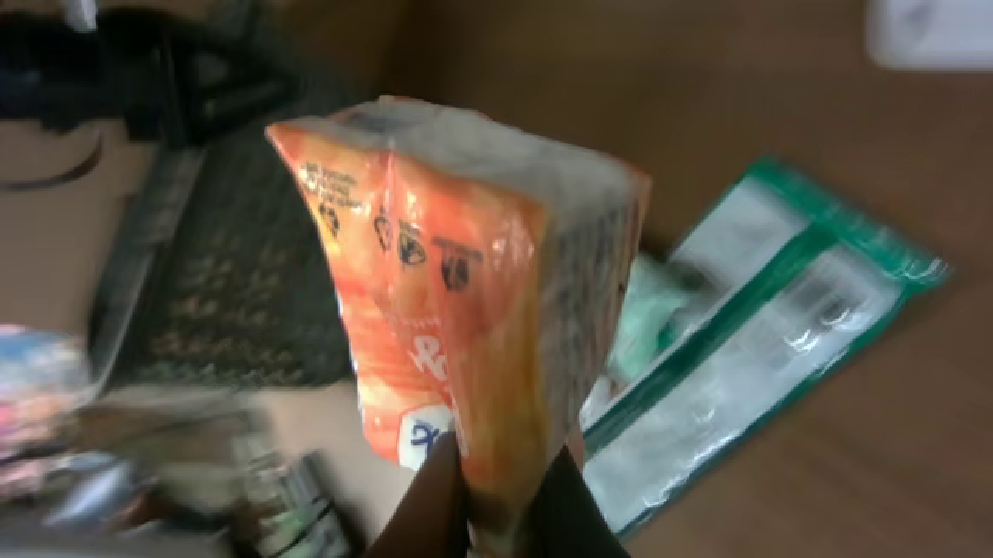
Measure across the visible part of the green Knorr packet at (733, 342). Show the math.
True span ≈ 12.4 cm
Edge pixels: (666, 263), (784, 402)
Span in the image = √((784 - 666)² + (402 - 263)²) = 182 px
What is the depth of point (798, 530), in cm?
29.5
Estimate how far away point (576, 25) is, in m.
0.553
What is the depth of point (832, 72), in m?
0.354
